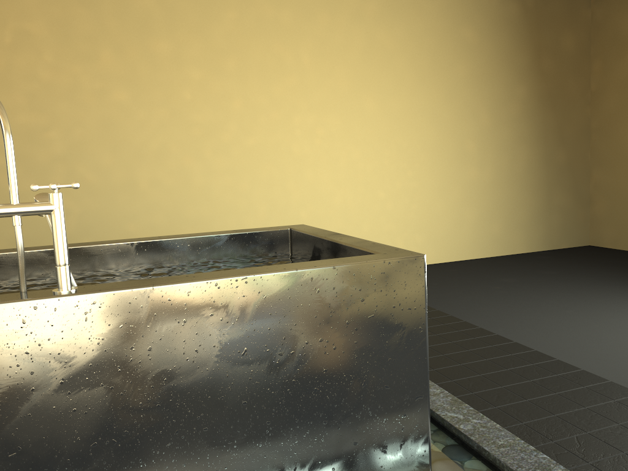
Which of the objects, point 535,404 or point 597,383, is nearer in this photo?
point 535,404

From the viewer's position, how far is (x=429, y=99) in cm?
527

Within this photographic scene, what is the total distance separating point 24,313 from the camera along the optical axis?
3.88 ft

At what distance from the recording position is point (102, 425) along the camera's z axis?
126 cm

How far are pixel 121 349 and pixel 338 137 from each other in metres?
3.95

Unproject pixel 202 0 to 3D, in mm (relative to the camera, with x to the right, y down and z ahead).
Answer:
(-918, -1865, 4482)

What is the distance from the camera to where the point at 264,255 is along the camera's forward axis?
236 centimetres

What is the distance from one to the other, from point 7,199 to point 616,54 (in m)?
5.85

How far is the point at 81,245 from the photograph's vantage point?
211 cm

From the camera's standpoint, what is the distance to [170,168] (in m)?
4.51

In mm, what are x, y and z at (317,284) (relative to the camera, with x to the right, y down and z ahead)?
(9, 149, 1407)

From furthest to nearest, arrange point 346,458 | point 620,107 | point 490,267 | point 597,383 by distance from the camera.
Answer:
point 620,107
point 490,267
point 597,383
point 346,458

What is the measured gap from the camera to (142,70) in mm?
4371

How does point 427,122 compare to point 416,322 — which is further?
point 427,122

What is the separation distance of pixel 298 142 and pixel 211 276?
3.63 m

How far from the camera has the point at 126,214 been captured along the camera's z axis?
4.42 metres

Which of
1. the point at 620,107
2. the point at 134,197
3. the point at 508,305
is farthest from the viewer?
the point at 620,107

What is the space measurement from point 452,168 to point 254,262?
3.67 metres

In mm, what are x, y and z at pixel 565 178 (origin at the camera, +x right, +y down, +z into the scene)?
(2734, -534, 5920)

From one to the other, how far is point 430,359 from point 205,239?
133cm

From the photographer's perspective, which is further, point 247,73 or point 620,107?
point 620,107

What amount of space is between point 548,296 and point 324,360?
3033 millimetres

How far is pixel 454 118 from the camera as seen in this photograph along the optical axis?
17.7ft
